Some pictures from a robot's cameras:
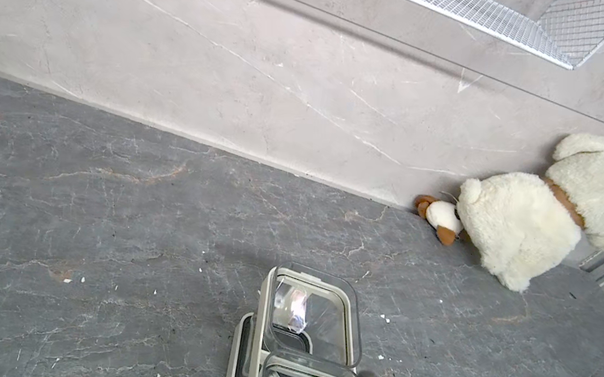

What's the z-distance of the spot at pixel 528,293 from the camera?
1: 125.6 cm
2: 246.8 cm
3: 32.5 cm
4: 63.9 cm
4: 63.9 cm
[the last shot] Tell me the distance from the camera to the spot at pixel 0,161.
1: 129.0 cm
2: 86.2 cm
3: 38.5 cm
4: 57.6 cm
3: 38.5 cm
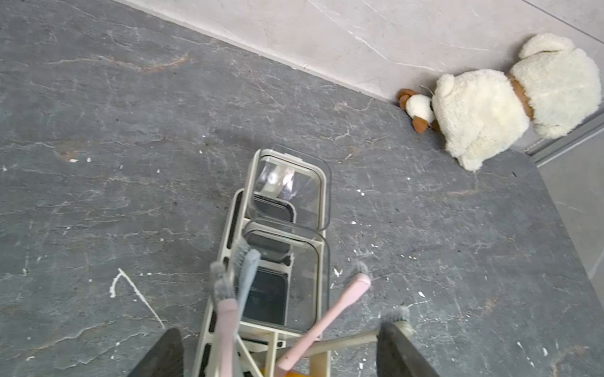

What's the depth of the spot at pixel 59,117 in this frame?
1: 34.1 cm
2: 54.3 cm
1: 34.1 cm
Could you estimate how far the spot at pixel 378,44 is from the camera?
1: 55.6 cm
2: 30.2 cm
1: 55.6 cm
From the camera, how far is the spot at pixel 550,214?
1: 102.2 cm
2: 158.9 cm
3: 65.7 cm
3: 65.7 cm
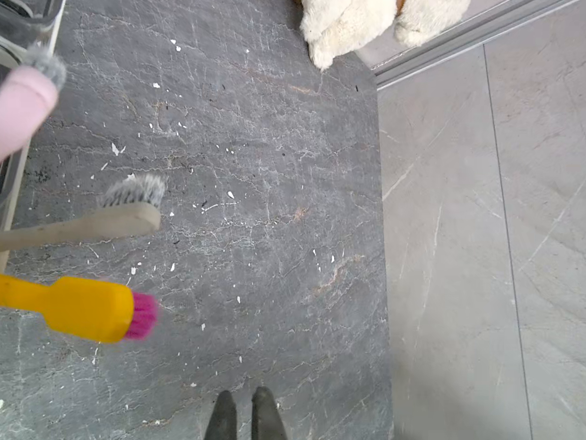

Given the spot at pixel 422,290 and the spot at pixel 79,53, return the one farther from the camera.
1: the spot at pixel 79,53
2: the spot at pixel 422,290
2: the spot at pixel 422,290
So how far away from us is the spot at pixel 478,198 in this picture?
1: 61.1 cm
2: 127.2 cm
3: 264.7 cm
1: 61.1 cm
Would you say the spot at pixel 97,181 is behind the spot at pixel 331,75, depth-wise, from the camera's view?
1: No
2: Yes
1: No
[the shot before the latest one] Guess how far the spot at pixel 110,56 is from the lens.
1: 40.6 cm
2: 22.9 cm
1: 40.6 cm
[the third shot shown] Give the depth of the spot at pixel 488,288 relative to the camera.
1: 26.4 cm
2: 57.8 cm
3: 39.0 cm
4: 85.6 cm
2: 57.8 cm
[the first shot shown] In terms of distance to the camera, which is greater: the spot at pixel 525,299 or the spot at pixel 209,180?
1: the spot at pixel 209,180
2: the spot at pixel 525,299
2: the spot at pixel 525,299
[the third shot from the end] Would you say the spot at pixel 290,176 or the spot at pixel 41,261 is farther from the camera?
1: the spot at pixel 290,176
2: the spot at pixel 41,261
1: the spot at pixel 290,176
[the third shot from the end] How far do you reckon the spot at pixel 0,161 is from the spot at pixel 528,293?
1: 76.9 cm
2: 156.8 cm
1: 76.9 cm
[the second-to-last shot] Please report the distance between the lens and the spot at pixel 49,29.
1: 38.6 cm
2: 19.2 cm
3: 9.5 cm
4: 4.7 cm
1: 38.6 cm
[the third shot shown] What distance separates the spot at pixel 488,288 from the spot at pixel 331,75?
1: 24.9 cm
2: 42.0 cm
2: 42.0 cm
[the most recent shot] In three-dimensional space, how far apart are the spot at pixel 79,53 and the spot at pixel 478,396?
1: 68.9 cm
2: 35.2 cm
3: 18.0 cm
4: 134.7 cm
1: 68.9 cm
